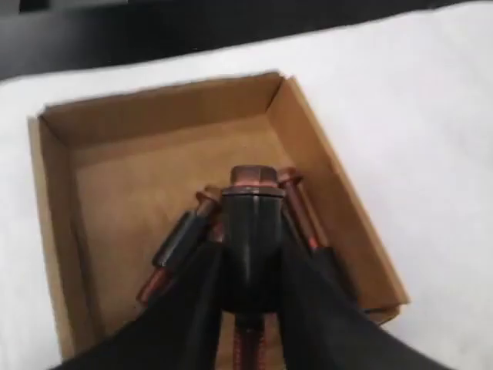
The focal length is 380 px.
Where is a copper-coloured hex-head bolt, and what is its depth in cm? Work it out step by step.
Location: (290, 177)
Edges: (287, 167), (309, 247)
Size in the image = √((309 - 287)² + (247 - 167)²) = 83 px
Actual size ≈ 5.1 cm
Depth = focal length · actual size / size in the image = 380 · 5.1 / 83 = 23.3 cm
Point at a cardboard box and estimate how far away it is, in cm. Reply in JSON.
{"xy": [122, 162], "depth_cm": 23.6}
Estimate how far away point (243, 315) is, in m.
0.107
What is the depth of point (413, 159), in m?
0.281
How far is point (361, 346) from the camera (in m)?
0.066
